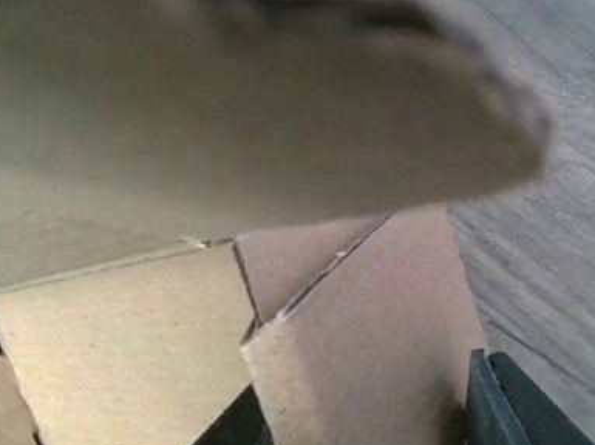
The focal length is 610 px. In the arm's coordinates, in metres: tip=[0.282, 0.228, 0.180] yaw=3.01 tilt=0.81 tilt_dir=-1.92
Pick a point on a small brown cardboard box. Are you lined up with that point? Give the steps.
Small brown cardboard box: pixel (47, 397)
Spot straight below the gripper: (391, 387)
Offset right in the image ≈ -0.090 m
Offset up in the image ≈ -0.005 m
Image right, in the arm's axes = (cos(yaw), sin(yaw)) = (cos(3.01), sin(3.01)) = (-0.991, 0.131)
Image up, in the arm's axes = (-sin(yaw), cos(yaw)) = (-0.131, -0.991)
Move = offset right × image right + offset up × image up = -0.090 × (-0.991, 0.131) + (-0.005) × (-0.131, -0.991) = (0.090, -0.007) m
Goal = tip + move = (0.282, 0.228) + (0.090, -0.007) = (0.372, 0.221) m
Length of the move = √(0.090² + (-0.007)²) = 0.090 m
Lined up (within 0.02 m)? 0.090 ≥ 0.02, so no
